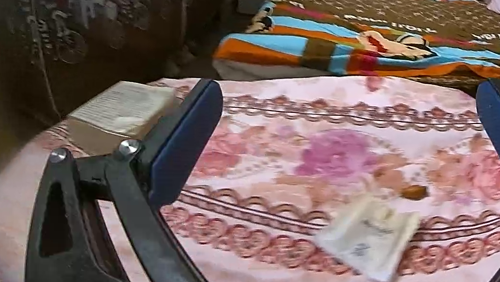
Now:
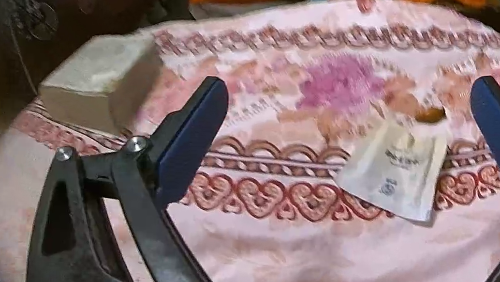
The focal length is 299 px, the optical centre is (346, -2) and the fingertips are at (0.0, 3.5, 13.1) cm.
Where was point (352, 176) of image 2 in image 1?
[329, 237]
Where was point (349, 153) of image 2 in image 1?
[331, 218]
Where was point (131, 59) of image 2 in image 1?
[153, 108]
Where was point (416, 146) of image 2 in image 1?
[392, 219]
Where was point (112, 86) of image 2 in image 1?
[134, 130]
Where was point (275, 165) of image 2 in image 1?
[265, 218]
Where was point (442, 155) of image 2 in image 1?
[413, 230]
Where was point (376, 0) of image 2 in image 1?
[386, 79]
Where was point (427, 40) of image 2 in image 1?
[427, 120]
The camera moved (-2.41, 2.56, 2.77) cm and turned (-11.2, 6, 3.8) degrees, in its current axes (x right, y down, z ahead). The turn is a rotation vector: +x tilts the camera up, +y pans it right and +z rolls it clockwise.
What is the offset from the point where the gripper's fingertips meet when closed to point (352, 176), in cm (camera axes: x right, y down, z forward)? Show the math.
In image 1: (329, 237)
Lens distortion: significant, but it mostly cancels in the depth
Without the rotation = (329, 237) rotated by (11.2, -6, -3.8) degrees = (314, 156)
Disparity in x = 314 - 352 = -38 px
Pixels from centre = 314 - 346 = -32 px
Depth = (focal length × move right - pixels from centre × move ahead) / disparity = (299 × (-2.41) - (-32) × 2.77) / (-38) = (-720.59 - (-88.64)) / (-38) = -631.95 / (-38) = 16.6 cm
Right of the camera ≈ 0.4 cm
Down from the camera ≈ 11.3 cm
Offset = (right, down, depth) - fingertips = (0.4, 11.3, 16.6) - (0.0, 3.5, 13.1) = (0.4, 7.8, 3.5) cm
Between the fingers? no
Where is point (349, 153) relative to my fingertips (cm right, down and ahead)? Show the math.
In image 1: (331, 218)
Lens distortion: significant, but it mostly cancels in the depth
Without the rotation = (331, 218) rotated by (11.2, -6, -3.8) degrees = (314, 141)
Disparity in x = 314 - 349 = -35 px
Pixels from centre = 314 - 346 = -32 px
Depth = (focal length × move right - pixels from centre × move ahead) / disparity = (299 × (-2.41) - (-32) × 2.77) / (-35) = (-720.59 - (-88.64)) / (-35) = -631.95 / (-35) = 18.1 cm
Right of the camera ≈ 0.2 cm
Down from the camera ≈ 10.4 cm
Offset = (right, down, depth) - fingertips = (0.2, 10.4, 18.1) - (0.0, 3.5, 13.1) = (0.2, 6.9, 5.0) cm
Between the fingers? no
